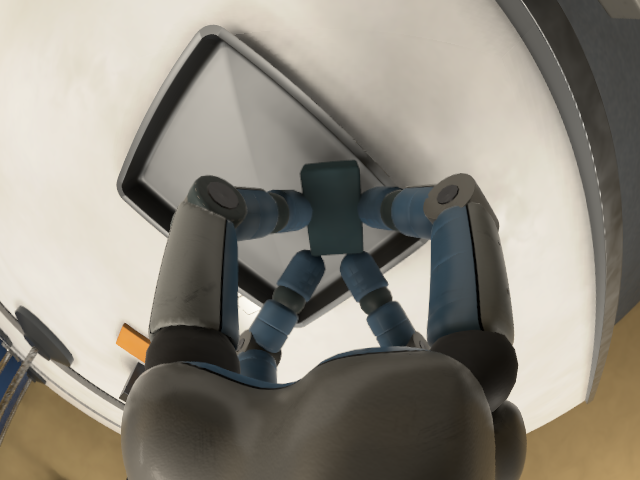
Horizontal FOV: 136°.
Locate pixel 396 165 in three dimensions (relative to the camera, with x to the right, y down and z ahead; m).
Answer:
(0.061, -0.060, 0.205)

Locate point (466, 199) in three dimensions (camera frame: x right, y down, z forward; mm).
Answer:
(44, -12, 72)

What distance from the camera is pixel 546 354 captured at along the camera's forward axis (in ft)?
1.230

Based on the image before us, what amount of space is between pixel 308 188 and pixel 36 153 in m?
0.376

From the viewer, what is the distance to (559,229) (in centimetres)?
22.4

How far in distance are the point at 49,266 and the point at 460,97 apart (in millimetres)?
630

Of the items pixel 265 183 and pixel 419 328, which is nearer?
pixel 265 183

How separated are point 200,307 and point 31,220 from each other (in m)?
0.486

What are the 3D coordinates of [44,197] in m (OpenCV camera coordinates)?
(-0.384, -0.059, 0.231)

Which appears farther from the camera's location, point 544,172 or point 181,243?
point 544,172

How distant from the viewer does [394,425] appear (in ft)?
0.081

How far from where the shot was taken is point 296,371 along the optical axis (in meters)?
0.385

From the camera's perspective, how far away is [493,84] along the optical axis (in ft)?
0.520

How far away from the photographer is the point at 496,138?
183 millimetres

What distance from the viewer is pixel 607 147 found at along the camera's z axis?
0.139 metres

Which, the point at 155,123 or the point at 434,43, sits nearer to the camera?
the point at 434,43

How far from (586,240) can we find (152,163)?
50.6 centimetres

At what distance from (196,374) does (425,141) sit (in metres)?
0.211

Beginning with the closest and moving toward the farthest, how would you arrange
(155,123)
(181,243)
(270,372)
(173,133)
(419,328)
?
(181,243) → (270,372) → (155,123) → (173,133) → (419,328)

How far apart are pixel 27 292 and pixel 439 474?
2.737ft

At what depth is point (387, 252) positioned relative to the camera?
0.733 ft

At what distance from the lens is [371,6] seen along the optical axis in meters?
0.137

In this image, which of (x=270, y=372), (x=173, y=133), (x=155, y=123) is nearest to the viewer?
(x=270, y=372)
